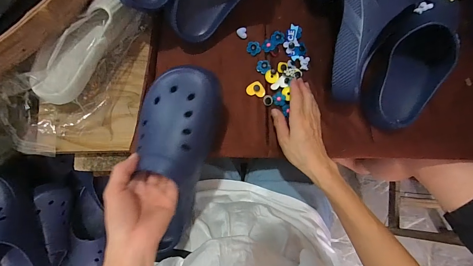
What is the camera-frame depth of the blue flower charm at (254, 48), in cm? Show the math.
Opposite edges: (246, 49), (261, 49)
True span across the line of sight ≈ 2.7 cm
Span in the image = 261 - 246 = 15 px
Focal length ≈ 260 px
Distance = focal length * true span / span in the image = 260 * 2.7 / 15 = 46.8 cm
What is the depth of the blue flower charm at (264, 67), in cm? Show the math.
Opposite edges: (256, 67), (271, 67)
True span across the line of sight ≈ 2.7 cm
Span in the image = 271 - 256 = 15 px
Distance = focal length * true span / span in the image = 260 * 2.7 / 15 = 46.8 cm
